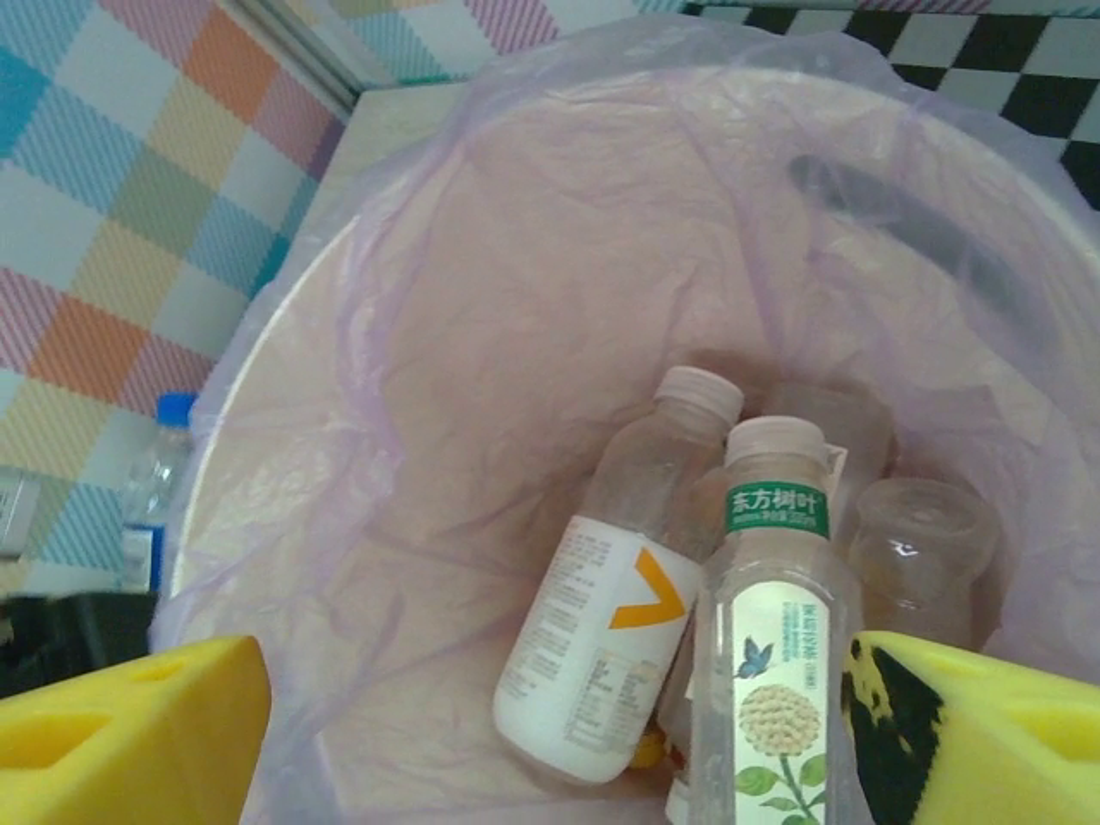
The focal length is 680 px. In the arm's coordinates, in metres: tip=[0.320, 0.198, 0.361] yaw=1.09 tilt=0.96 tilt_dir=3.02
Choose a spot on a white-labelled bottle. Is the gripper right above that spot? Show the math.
White-labelled bottle: pixel (611, 628)
Going straight down, the gripper lands at: (763, 694)
Error right in the image ≈ -0.063 m
Error up in the image ≈ 0.027 m
Image right, in the arm's axes = (cos(yaw), sin(yaw)) = (cos(1.09), sin(1.09)) = (0.462, 0.887)
Image up, in the arm's axes = (-sin(yaw), cos(yaw)) = (-0.887, 0.462)
Move = error right × image right + error up × image up = -0.063 × (0.462, 0.887) + 0.027 × (-0.887, 0.462) = (-0.053, -0.043) m
New position = tip + move = (0.320, 0.198) + (-0.053, -0.043) = (0.267, 0.155) m
Length of the move = √((-0.053)² + (-0.043)²) = 0.068 m
Lined up (within 0.02 m)? 0.068 ≥ 0.02, so no
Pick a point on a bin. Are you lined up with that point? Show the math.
Bin: pixel (344, 430)
Going straight down, the gripper lands at: (763, 694)
Error right in the image ≈ -0.133 m
Error up in the image ≈ 0.095 m
Image right, in the arm's axes = (cos(yaw), sin(yaw)) = (cos(1.09), sin(1.09)) = (0.462, 0.887)
Image up, in the arm's axes = (-sin(yaw), cos(yaw)) = (-0.887, 0.462)
Move = error right × image right + error up × image up = -0.133 × (0.462, 0.887) + 0.095 × (-0.887, 0.462) = (-0.146, -0.074) m
New position = tip + move = (0.320, 0.198) + (-0.146, -0.074) = (0.174, 0.124) m
Length of the move = √((-0.146)² + (-0.074)²) = 0.164 m
Lined up (within 0.02 m)? 0.164 ≥ 0.02, so no
